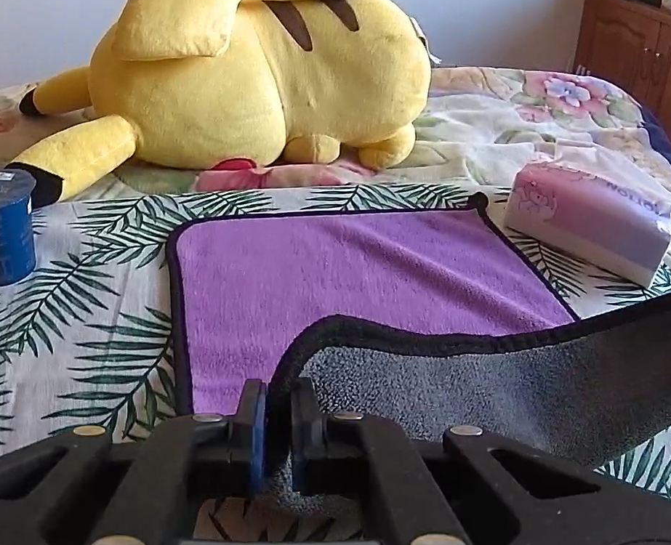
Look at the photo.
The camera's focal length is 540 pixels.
whats closer to the camera the pink tissue pack at x=589, y=219 or the yellow plush toy at x=263, y=68
The pink tissue pack

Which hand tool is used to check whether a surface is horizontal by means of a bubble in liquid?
A spirit level

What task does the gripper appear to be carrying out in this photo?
Folding a towel

how far away is pixel x=95, y=211 from the camera in this shot
Report lengths in inches. Roughly is fine.
16in

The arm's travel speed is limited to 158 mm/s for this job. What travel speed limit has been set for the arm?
158 mm/s

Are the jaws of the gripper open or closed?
The gripper's jaws are closed, pinching the fabric between them.

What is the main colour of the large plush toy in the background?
Yellow

